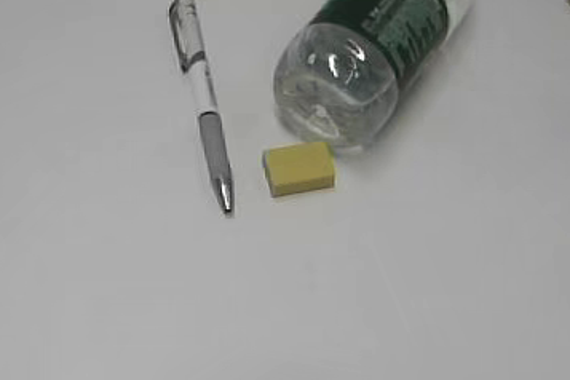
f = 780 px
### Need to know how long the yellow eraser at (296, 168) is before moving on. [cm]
About 3.3 centimetres, I think.

